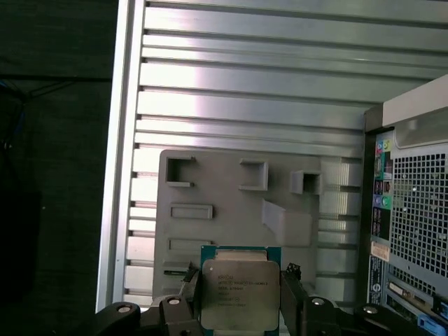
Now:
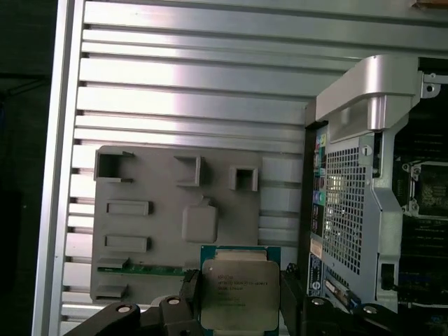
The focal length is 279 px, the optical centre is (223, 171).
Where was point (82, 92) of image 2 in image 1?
[142, 96]
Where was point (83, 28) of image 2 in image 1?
[143, 33]
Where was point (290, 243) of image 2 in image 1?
[348, 245]
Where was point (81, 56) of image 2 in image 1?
[141, 61]
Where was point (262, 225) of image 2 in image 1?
[320, 228]
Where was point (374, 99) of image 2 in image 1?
out of view
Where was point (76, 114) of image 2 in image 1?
[136, 118]
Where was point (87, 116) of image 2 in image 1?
[148, 120]
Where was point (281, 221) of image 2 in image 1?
[339, 224]
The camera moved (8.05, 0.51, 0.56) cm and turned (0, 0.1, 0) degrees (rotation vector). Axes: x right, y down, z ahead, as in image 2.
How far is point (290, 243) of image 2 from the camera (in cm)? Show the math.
In image 1: (348, 245)
Lens distortion: small
With the camera's turn undone = (348, 245) rotated by (0, -0.1, 0) degrees = (347, 245)
Parallax in x = 347 - 290 = 57 px
Pixels from centre = 347 - 223 = 124 px
Depth = (focal length · move right - pixels from centre · move ahead) / parallax = (279 · 8.05 - 124 · 0.56) / 57 = (2245.95 - 69.44) / 57 = 2176.51 / 57 = 38.2 cm
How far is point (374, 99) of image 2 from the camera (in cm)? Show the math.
In image 1: out of view, so can't triangulate
Depth ≈ 21.6 cm
